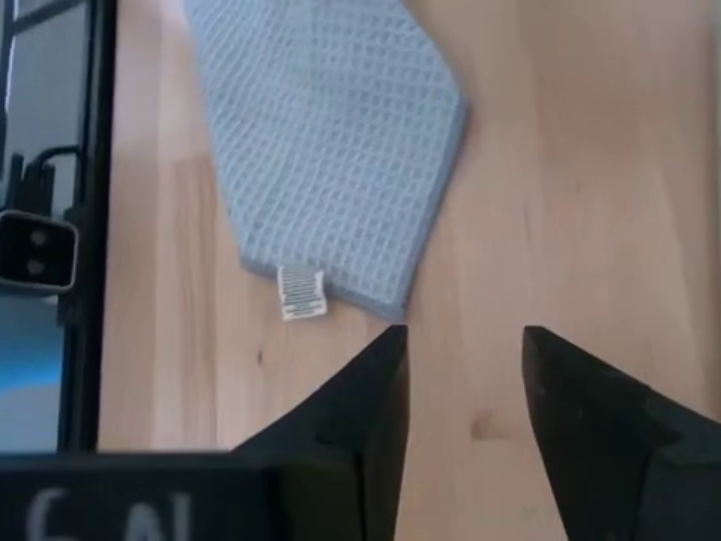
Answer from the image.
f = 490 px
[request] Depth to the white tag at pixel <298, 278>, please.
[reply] 237 millimeters.
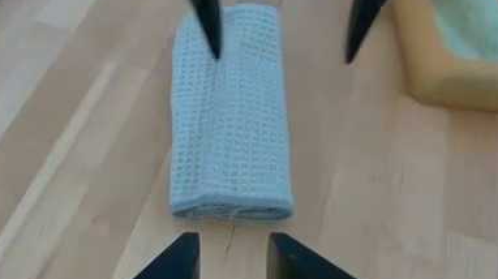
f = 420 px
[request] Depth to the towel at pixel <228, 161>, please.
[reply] 334 millimeters.
